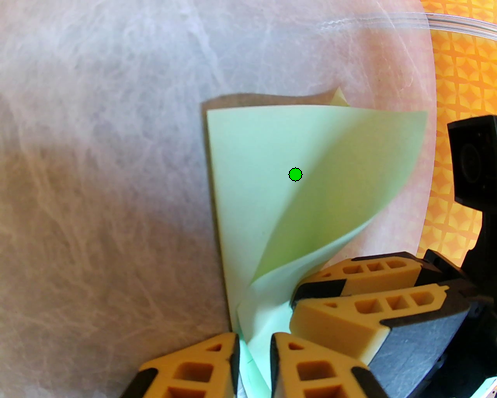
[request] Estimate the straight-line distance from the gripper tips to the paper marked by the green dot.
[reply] The straight-line distance between the gripper tips and the paper marked by the green dot is 62 mm.
